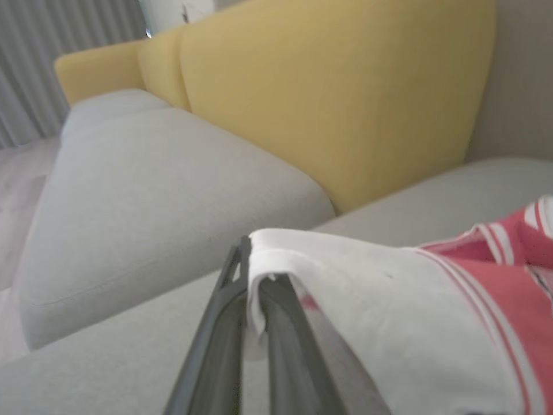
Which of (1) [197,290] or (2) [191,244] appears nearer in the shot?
(1) [197,290]

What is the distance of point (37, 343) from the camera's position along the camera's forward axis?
0.348 metres

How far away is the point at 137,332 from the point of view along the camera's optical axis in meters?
0.257

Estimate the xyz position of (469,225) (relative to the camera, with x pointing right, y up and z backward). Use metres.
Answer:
(0.222, -0.021, -0.338)

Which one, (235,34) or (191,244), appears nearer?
(191,244)

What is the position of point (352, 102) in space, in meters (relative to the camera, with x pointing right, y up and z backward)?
(0.126, 0.175, -0.488)

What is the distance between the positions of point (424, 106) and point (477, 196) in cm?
17.8

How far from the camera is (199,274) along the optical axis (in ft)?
1.397

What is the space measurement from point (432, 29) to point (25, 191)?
2109mm

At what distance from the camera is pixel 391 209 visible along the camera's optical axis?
40.2cm

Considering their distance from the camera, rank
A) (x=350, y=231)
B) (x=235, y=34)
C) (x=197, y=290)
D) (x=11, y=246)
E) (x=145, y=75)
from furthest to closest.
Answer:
(x=145, y=75), (x=11, y=246), (x=235, y=34), (x=350, y=231), (x=197, y=290)

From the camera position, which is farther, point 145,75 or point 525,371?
point 145,75

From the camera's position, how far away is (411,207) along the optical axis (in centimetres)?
39.8

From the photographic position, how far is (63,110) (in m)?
2.769

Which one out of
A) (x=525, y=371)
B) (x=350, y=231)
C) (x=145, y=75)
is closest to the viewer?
(x=525, y=371)

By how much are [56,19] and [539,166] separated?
144.05 inches

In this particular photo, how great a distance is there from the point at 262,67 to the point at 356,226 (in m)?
0.492

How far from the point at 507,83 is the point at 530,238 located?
0.511m

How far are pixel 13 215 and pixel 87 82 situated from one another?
1.310m

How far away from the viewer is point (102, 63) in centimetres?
210.2

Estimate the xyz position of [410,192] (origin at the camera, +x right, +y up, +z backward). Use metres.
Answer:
(0.205, 0.023, -0.450)

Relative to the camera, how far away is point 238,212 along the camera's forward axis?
0.476 metres

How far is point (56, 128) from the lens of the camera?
9.151ft
